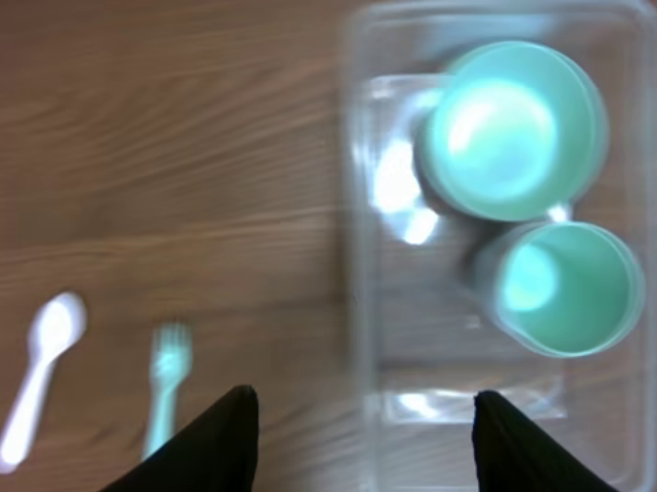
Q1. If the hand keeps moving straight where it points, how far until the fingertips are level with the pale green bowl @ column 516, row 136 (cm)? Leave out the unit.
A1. 27.8

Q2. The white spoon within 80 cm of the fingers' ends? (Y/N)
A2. Y

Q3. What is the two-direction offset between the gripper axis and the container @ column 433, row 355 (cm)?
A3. 5.4 right, 17.4 down

